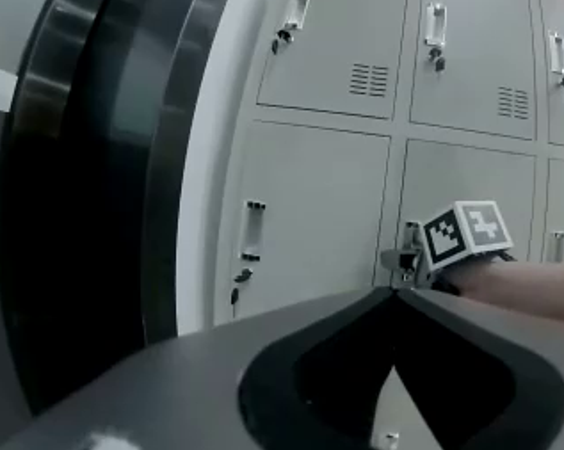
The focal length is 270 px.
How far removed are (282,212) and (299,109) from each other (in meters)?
0.19

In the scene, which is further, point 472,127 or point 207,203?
point 207,203

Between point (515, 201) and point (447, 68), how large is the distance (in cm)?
28.8

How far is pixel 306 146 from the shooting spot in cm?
46.3

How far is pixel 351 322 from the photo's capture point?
8.4 centimetres

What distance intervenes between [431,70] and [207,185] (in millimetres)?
463

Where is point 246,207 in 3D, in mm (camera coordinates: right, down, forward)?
(-64, -31, 510)

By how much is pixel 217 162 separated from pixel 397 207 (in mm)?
336

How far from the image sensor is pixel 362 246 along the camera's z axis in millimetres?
459

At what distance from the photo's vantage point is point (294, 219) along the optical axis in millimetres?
489

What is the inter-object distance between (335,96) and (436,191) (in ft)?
0.82

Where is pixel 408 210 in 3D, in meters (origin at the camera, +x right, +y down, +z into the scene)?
(0.210, -0.019, 0.424)

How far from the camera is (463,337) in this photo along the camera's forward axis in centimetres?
6.3

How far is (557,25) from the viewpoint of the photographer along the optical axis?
258mm

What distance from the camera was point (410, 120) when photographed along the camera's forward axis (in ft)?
1.32

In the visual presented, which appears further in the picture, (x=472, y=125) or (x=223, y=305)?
(x=223, y=305)

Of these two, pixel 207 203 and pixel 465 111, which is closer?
pixel 465 111

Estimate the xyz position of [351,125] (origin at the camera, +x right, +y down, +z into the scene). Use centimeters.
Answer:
(11.3, -17.2, 43.5)

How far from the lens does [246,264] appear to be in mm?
533

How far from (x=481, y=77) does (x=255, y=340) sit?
1.771 ft

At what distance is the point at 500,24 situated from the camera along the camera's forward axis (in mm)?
310
